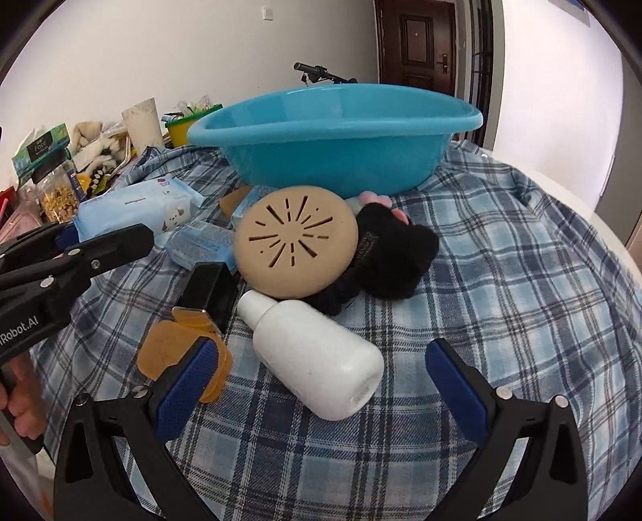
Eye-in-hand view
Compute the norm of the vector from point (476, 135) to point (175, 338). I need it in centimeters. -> 288.1 centimeters
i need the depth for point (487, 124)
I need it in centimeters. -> 114.8 centimeters
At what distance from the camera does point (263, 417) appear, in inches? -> 4.5 inches
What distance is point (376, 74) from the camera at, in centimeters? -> 287.7 centimeters
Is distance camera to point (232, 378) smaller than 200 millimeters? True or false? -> True
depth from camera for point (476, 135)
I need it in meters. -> 1.930 meters
